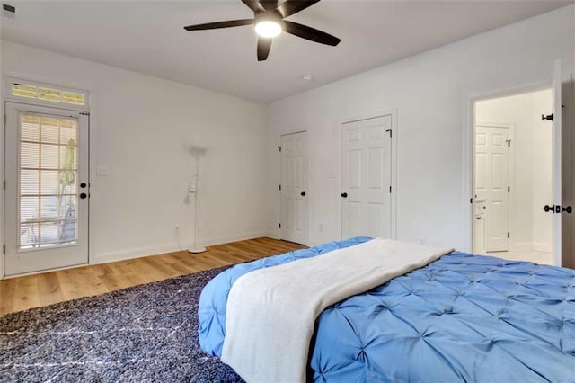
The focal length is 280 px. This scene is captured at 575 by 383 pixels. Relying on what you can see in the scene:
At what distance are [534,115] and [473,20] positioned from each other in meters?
2.66

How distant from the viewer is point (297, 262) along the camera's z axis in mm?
1722

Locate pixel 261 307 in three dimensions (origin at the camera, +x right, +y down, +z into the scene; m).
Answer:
(-0.12, 0.54, 1.30)

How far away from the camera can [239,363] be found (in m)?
1.37

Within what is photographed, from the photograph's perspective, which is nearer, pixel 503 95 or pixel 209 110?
pixel 503 95

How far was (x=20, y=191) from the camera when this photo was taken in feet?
10.7

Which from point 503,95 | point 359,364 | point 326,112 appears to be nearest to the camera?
point 359,364

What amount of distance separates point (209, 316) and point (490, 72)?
3580 millimetres

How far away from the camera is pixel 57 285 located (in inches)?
118

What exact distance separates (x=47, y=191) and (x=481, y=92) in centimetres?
523

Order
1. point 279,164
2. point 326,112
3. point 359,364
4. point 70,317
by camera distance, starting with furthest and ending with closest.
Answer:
point 279,164
point 326,112
point 70,317
point 359,364

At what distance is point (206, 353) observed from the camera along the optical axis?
1766mm

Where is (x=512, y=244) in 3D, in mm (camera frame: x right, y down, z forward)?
(3540, 827, 4371)

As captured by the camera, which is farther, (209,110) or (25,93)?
(209,110)

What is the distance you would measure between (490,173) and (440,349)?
447 centimetres

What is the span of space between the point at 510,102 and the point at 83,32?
590 cm

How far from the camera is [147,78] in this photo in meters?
4.20

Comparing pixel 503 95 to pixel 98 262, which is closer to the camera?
pixel 503 95

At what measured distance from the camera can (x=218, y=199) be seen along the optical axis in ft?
16.7

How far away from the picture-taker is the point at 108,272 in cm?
343

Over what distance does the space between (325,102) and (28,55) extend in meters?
3.96

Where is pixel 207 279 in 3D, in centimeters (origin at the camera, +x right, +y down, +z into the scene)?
(-91, 99, 316)

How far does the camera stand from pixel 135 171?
4.13m
